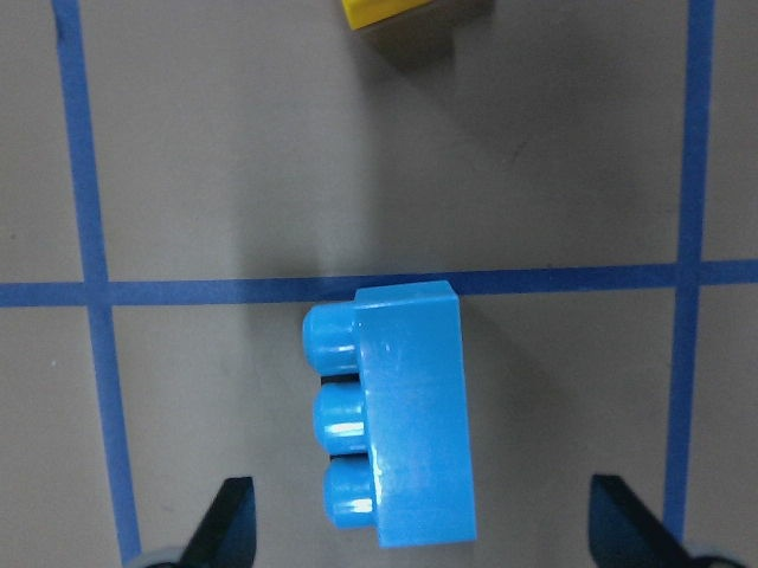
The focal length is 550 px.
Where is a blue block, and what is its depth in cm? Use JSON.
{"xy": [396, 425], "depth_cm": 19.5}
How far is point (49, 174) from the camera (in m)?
0.209
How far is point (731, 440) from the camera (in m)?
0.232
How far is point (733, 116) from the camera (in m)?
0.207
